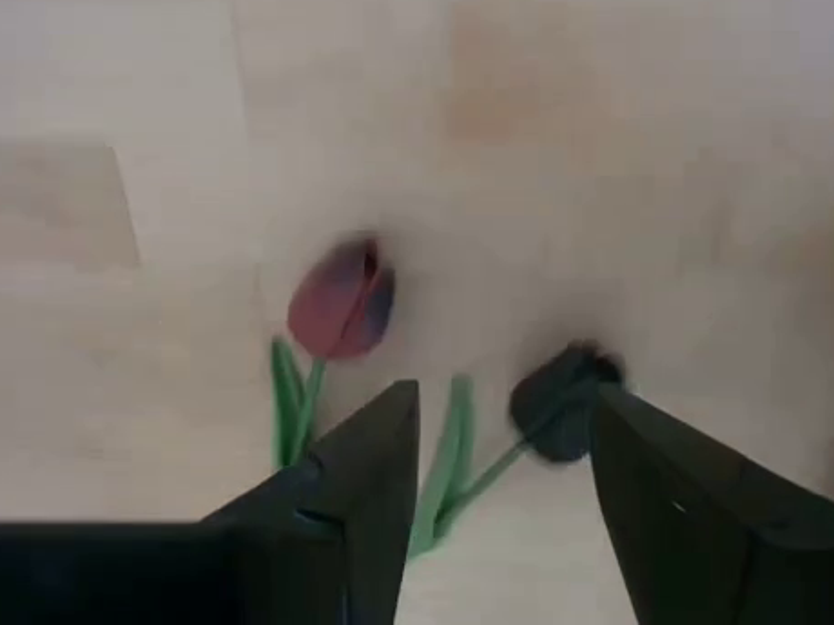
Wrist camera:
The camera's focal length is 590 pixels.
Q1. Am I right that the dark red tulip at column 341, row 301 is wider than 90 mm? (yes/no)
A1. No.

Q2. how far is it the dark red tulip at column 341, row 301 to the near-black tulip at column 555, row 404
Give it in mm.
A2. 83 mm.

